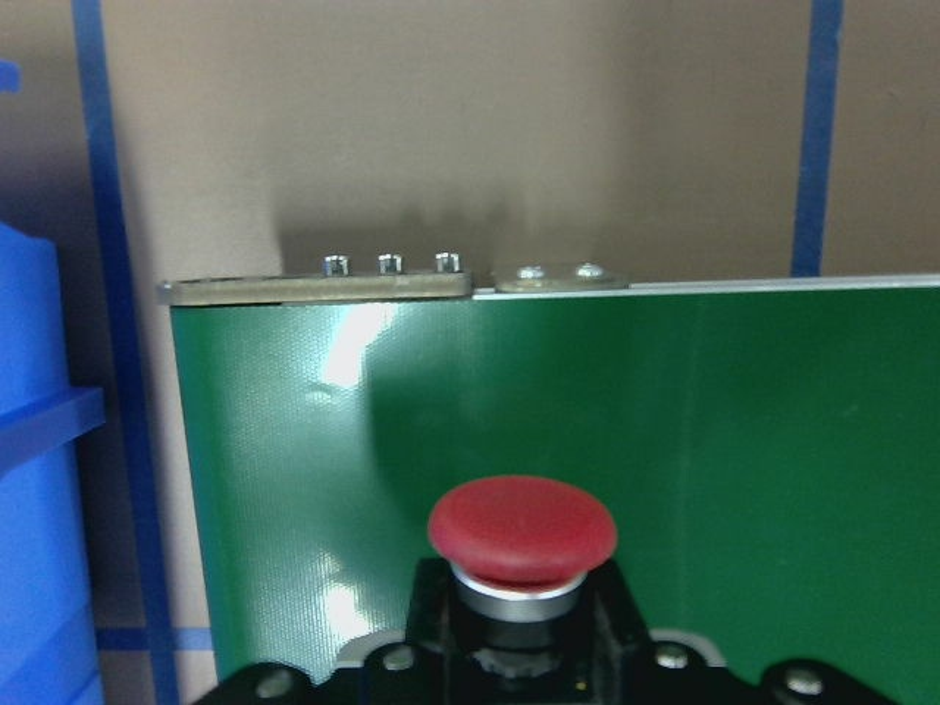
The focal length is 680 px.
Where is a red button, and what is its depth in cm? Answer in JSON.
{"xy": [520, 532], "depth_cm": 14.1}
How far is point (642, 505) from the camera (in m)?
0.180
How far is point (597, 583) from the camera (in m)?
0.144
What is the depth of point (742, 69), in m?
0.221
